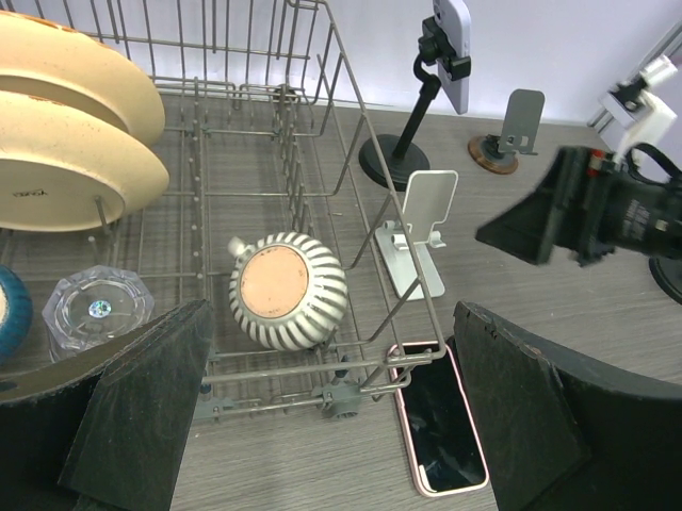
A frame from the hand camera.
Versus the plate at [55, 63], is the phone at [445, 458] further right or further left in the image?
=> right
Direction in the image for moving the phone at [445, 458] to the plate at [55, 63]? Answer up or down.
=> up
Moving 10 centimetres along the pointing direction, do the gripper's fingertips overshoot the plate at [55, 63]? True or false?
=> false
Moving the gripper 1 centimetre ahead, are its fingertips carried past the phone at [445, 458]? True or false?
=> false
